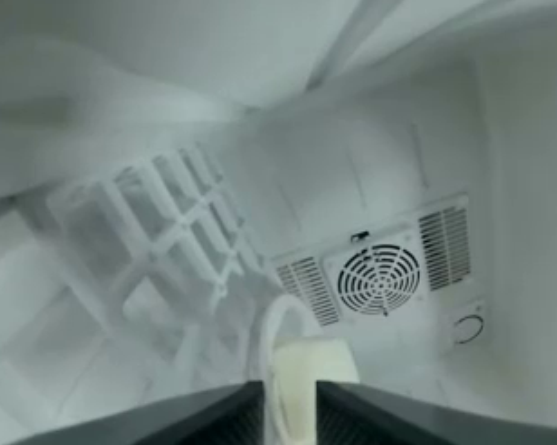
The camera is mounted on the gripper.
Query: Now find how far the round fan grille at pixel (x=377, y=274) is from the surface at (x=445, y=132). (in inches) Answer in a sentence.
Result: The segment joining the surface at (x=445, y=132) and the round fan grille at pixel (x=377, y=274) has a length of 5.3 inches.
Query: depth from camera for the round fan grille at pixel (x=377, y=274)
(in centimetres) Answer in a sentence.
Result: Measured from the camera, the round fan grille at pixel (x=377, y=274) is 23.7 centimetres away.
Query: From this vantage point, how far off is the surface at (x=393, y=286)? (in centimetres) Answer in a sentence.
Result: The surface at (x=393, y=286) appears at a camera distance of 24.3 centimetres.
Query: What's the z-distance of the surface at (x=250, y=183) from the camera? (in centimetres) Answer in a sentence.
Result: The range from the camera to the surface at (x=250, y=183) is 22.5 centimetres.
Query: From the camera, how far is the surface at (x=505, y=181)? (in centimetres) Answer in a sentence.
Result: The surface at (x=505, y=181) appears at a camera distance of 18.9 centimetres.
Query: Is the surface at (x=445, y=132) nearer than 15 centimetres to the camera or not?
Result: No.
